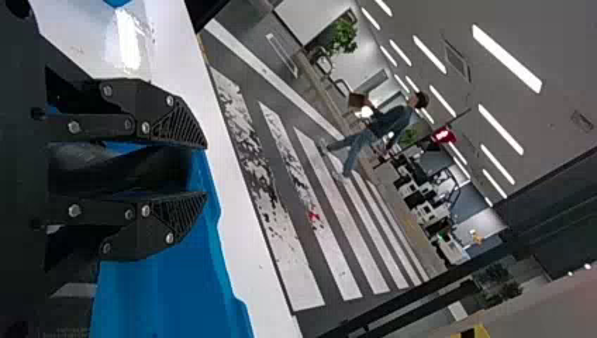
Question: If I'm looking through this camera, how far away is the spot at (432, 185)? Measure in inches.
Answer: Approximately 344.3 inches

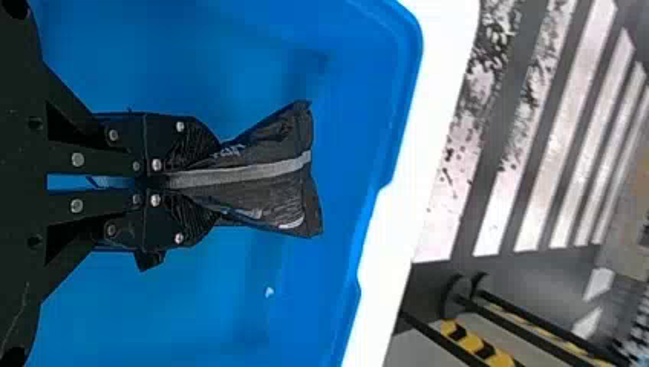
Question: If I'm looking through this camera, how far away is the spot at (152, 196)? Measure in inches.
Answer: Approximately 5.3 inches

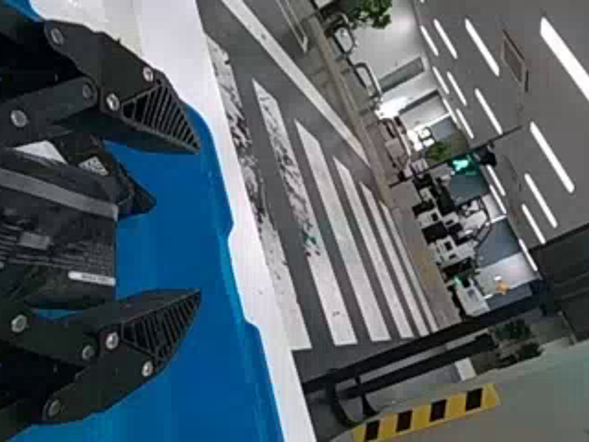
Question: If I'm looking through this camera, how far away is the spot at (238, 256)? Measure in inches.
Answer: Approximately 18.6 inches

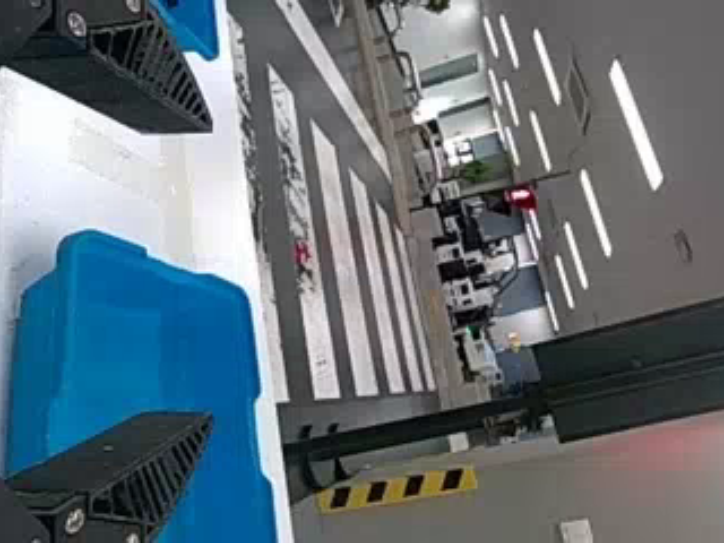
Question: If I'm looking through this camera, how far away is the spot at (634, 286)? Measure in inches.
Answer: Approximately 213.4 inches

